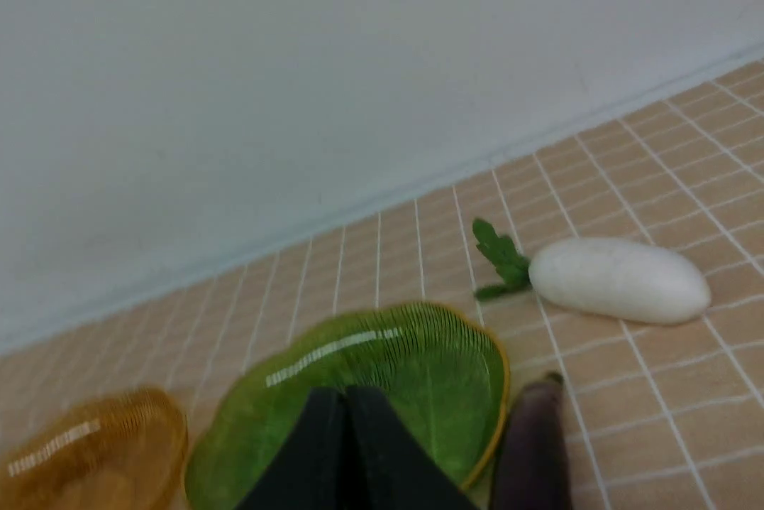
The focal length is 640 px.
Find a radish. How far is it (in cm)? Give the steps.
Pixel: (617, 278)
Opposite edges: (585, 311), (595, 238)
Span in pixels = sqrt((595 - 585)^2 + (311 - 238)^2) = 74 px
Actual span ≈ 4.8 cm
Depth = focal length * actual span / span in pixels = 640 * 4.8 / 74 = 41.5 cm
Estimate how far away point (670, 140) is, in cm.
50.1
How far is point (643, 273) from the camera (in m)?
0.383
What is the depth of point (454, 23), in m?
0.566
